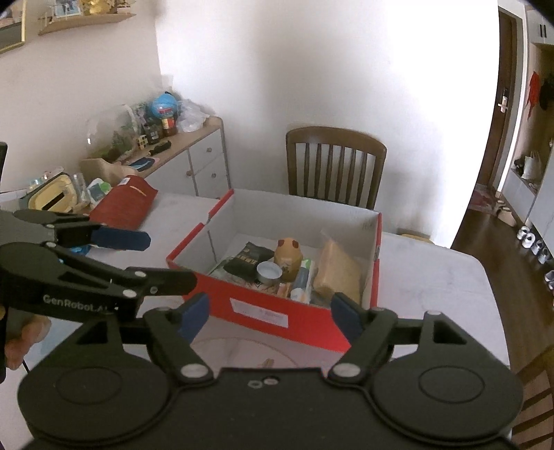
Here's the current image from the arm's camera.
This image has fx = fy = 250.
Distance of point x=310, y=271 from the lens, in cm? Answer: Around 36.8 centimeters.
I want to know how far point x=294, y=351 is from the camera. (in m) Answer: Point x=294, y=351 sits about 0.333 meters away.
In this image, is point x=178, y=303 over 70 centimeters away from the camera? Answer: No.
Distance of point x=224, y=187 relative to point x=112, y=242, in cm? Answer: That's roughly 116.9 centimeters.
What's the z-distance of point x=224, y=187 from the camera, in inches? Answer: About 52.2 inches from the camera.
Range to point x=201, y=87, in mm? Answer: About 1085 millimeters.
